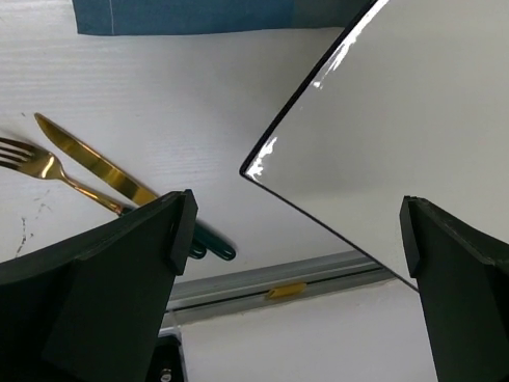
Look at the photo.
Query: If the left side of the image is trimmed away right up to the gripper, is the gold fork @ <28, 159> removed?
Result: yes
Query: If the gold fork @ <28, 159> were removed, would the number of items to the left of the gripper, from the camera's view, go down?
Result: yes
